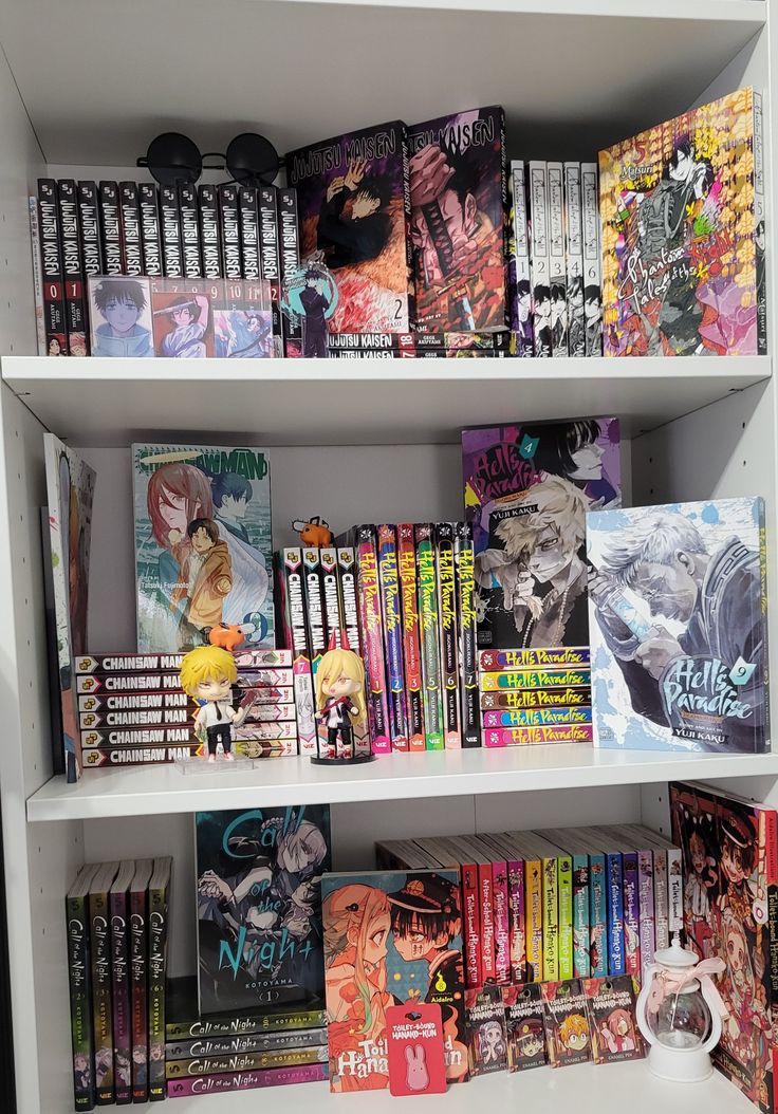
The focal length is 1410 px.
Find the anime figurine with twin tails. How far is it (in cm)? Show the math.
Position in the image: (341, 700)
Edges: (341, 632), (343, 761)
Size in pixels = √((343 - 341)² + (761 - 632)²) = 129 px
Physical size ≈ 10.8 cm
Distance from the camera = focal length · physical size / size in pixels = 1410 · 10.8 / 129 = 118.0 cm
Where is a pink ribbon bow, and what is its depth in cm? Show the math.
Position in the image: (682, 981)
Edges: (649, 990), (723, 969)
Size in pixels = √((723 - 649)² + (990 - 969)²) = 77 px
Physical size ≈ 6.7 cm
Distance from the camera = focal length · physical size / size in pixels = 1410 · 6.7 / 77 = 122.7 cm
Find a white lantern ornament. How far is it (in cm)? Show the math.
Position in the image: (681, 1014)
Edges: (677, 935), (681, 1081)
Size in pixels = √((681 - 677)² + (1081 - 935)²) = 146 px
Physical size ≈ 12.6 cm
Distance from the camera = focal length · physical size / size in pixels = 1410 · 12.6 / 146 = 121.7 cm
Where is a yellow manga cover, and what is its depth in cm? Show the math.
Position in the image: (687, 234)
Edges: (671, 354), (702, 105)
Size in pixels = √((702 - 671)² + (354 - 105)²) = 251 px
Physical size ≈ 21.1 cm
Distance from the camera = focal length · physical size / size in pixels = 1410 · 21.1 / 251 = 118.5 cm
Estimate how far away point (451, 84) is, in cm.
119.2
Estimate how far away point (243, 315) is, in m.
1.178
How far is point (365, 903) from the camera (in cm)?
123.0
